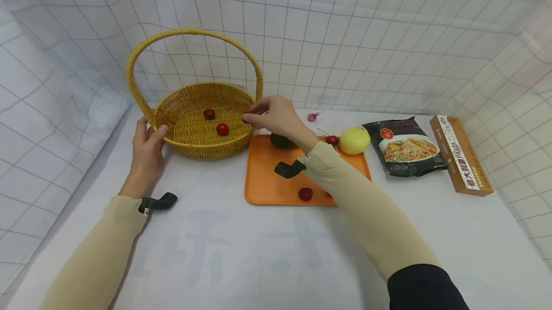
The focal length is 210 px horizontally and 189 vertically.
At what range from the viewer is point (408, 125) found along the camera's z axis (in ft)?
1.845

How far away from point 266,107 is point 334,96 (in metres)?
0.268

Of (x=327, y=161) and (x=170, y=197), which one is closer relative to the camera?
(x=327, y=161)

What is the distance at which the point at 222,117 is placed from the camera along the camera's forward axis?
0.597m

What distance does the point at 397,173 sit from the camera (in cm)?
51.2

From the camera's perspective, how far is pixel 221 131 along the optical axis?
0.547 metres

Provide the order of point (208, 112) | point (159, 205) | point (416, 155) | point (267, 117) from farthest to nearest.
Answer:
point (208, 112), point (416, 155), point (159, 205), point (267, 117)

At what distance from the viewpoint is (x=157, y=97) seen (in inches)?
23.84

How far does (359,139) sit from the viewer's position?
1.686ft

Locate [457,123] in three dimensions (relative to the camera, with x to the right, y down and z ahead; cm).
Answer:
(51.7, -10.6, 61.6)

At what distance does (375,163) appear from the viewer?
547mm

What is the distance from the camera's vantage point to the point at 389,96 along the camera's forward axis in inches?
24.63

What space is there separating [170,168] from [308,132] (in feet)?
1.161

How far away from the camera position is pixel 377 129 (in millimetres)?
565

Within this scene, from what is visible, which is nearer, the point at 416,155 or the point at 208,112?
the point at 416,155

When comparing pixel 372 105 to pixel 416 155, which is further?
pixel 372 105

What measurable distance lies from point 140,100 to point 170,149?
0.153 metres

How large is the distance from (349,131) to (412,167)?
185mm

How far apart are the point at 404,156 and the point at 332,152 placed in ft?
0.890

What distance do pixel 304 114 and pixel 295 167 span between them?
0.320 meters

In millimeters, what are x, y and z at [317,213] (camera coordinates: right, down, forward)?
(72, 140, 449)

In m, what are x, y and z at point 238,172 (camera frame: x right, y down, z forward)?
(-0.112, 0.045, 0.504)

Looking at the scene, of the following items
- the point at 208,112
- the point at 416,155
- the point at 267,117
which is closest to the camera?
the point at 267,117
